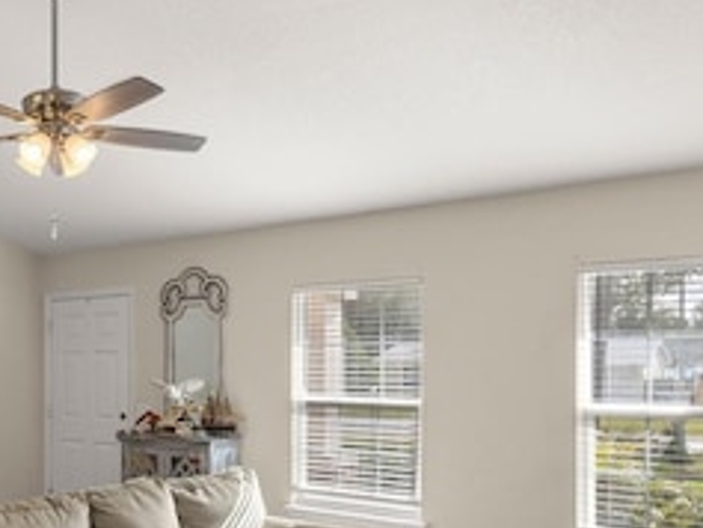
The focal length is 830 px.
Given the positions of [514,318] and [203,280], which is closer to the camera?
[514,318]

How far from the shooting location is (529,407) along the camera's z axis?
512 cm

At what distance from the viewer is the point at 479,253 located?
5.35 metres

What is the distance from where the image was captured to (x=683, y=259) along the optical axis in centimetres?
489

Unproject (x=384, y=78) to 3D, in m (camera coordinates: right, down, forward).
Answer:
(0.09, -0.83, 4.12)

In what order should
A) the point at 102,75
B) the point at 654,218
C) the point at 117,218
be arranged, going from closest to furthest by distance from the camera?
the point at 102,75 < the point at 654,218 < the point at 117,218

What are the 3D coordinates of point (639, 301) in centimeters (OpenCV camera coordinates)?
(143, 24, 502)

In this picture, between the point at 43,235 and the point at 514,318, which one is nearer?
the point at 514,318

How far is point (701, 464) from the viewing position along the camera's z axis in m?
4.81

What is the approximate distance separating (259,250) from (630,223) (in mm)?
2321

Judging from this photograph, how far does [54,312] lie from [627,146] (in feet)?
15.2

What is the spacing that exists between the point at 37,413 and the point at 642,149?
5067 millimetres

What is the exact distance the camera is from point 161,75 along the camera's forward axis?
4.10m

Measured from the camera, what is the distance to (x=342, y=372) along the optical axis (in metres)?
5.77

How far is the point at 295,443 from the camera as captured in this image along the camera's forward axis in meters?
5.84

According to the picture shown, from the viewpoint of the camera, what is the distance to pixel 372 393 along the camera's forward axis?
5.66 metres

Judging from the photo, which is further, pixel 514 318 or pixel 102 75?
pixel 514 318

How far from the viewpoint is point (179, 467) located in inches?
228

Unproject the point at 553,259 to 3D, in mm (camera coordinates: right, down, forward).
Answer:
(1038, 10, 5166)

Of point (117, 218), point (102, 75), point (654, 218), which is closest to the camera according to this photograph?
point (102, 75)

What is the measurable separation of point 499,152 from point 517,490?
191 cm

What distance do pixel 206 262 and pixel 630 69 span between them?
3252 millimetres

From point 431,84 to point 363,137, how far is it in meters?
0.63
